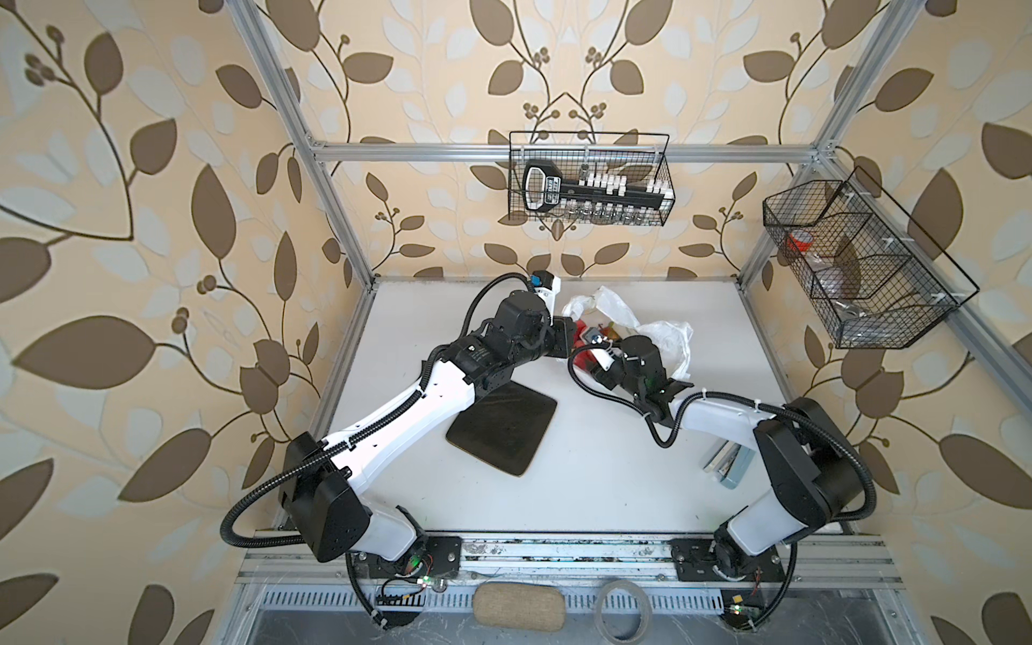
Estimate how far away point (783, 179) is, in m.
1.003
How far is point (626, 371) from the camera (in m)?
0.737
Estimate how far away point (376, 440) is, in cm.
44.5
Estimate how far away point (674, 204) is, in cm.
85.6
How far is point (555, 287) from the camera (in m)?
0.680
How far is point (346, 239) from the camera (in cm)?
114.2
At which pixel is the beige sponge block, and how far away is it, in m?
(530, 601), 0.678 m
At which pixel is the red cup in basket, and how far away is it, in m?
(799, 240), 0.893 m
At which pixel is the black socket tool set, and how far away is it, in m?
(545, 190), 0.863 m
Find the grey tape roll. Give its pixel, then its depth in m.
(645, 603), 0.713 m
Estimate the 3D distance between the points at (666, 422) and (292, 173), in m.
0.972
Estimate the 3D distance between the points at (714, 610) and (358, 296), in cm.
119.1
